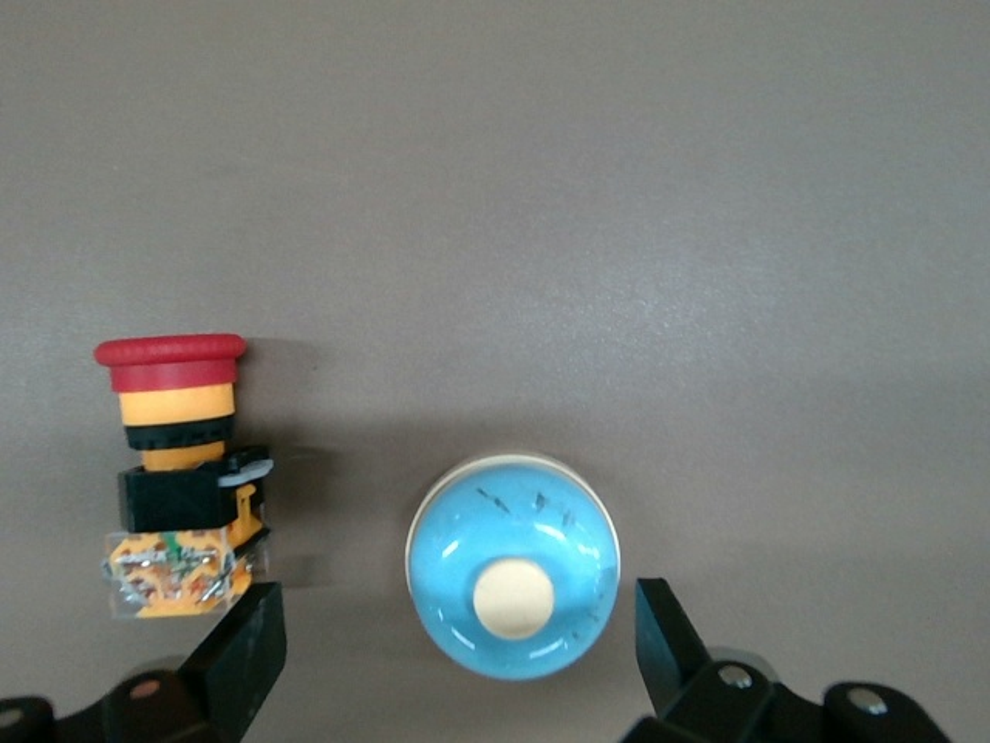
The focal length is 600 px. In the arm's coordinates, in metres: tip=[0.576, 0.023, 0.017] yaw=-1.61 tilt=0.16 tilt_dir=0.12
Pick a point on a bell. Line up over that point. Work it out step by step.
Bell: at (515, 567)
Going straight down, the gripper lands at: (458, 592)
Gap right in the picture ≈ 0.016 m
Gap up in the picture ≈ 0.010 m
Picture right, in the arm's axes = (cos(yaw), sin(yaw)) = (cos(-1.61), sin(-1.61)) = (-0.039, -0.999)
Picture up, in the arm's axes = (-sin(yaw), cos(yaw)) = (0.999, -0.039)
Move = gap right · picture right + gap up · picture up = 0.016 · (-0.039, -0.999) + 0.010 · (0.999, -0.039) = (0.009, -0.016) m
Target = tip + move = (0.576, 0.023) + (0.009, -0.016) = (0.585, 0.007) m
Length of the move = √(0.009² + (-0.016)²) = 0.018 m
Already lined up (within 0.02 m)? 0.018 < 0.02, so yes
